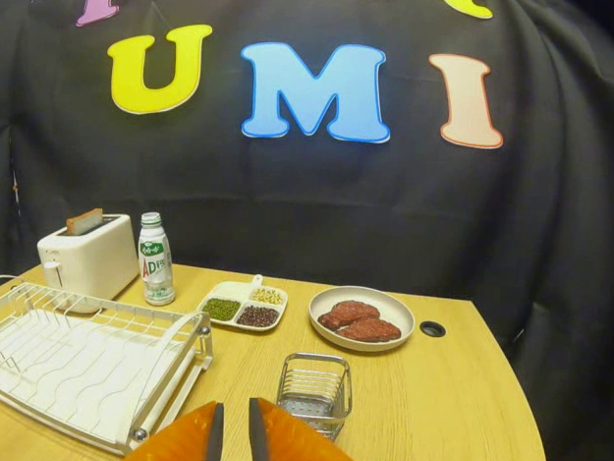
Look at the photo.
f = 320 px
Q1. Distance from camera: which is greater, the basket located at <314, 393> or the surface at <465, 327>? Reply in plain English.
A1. Probably the surface at <465, 327>.

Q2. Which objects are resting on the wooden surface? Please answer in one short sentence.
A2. The surface holds a toaster with bread, a bottle, a white wire rack, a divided dish, a bowl of reddish-brown food items, a metal wire basket and a small dark round item.

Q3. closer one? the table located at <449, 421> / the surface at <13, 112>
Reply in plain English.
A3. The table located at <449, 421> is closer to the camera.

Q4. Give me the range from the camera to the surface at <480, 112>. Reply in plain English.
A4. Estimated at 0.666 metres.

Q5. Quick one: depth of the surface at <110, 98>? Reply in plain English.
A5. I'd say 0.694 metres.

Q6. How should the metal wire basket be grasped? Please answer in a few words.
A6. Grip its upper rim firmly.

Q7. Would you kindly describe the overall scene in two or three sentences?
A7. Various kitchen items are arranged on a light wooden table, with the orange fingers of a gripper visible at the bottom of the view. Behind the table hangs a dark cloth backdrop decorated with large, colourful letters.

